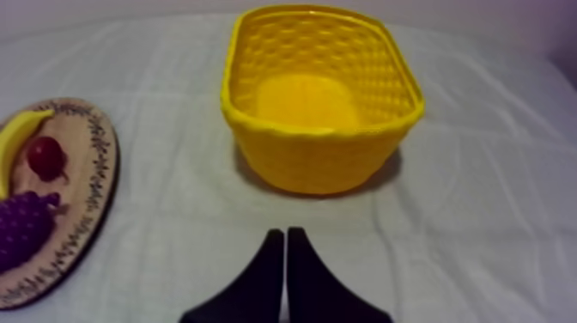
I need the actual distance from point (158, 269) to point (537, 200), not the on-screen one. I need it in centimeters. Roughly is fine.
45 cm.

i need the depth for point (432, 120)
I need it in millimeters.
421 mm.

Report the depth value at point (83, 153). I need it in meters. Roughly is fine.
0.34 m.

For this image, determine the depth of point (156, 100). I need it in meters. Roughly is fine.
0.41 m.

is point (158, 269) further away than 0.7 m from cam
No.

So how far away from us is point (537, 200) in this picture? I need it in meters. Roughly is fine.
0.35 m.

